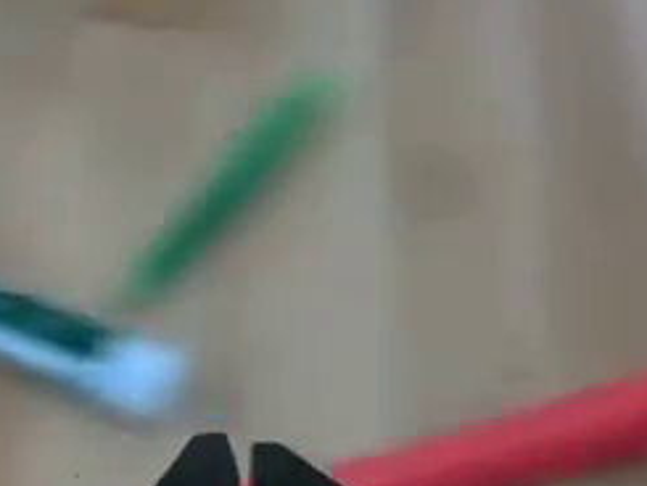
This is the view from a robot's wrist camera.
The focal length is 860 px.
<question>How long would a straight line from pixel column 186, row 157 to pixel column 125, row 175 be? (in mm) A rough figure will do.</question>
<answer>19</answer>
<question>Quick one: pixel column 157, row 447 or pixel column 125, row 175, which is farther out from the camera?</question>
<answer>pixel column 125, row 175</answer>
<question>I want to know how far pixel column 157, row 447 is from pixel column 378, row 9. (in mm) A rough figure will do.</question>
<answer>159</answer>
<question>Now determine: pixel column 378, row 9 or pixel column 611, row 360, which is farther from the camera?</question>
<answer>pixel column 378, row 9</answer>
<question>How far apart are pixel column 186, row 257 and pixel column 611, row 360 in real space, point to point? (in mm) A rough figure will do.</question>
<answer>117</answer>
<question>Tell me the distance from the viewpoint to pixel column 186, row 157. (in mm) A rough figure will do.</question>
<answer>253</answer>
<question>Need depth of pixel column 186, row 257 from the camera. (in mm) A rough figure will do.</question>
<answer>236</answer>
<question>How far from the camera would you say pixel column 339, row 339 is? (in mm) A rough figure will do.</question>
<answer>233</answer>
